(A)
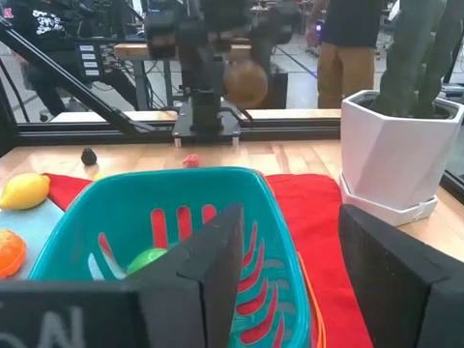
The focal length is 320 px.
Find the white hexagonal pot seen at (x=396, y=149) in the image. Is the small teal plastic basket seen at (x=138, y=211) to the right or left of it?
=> Left
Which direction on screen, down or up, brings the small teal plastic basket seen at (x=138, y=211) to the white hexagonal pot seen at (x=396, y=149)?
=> Up
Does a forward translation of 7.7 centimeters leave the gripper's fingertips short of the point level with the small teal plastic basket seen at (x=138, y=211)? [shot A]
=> Yes
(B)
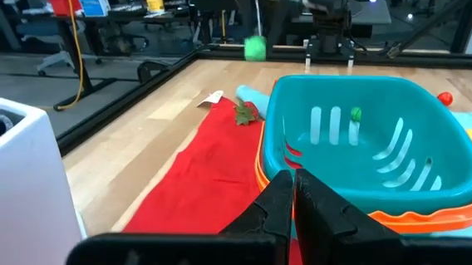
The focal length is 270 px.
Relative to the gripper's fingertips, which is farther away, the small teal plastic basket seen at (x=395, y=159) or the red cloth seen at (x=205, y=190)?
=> The small teal plastic basket
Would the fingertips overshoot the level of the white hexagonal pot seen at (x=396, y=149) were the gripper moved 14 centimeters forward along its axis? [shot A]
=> No
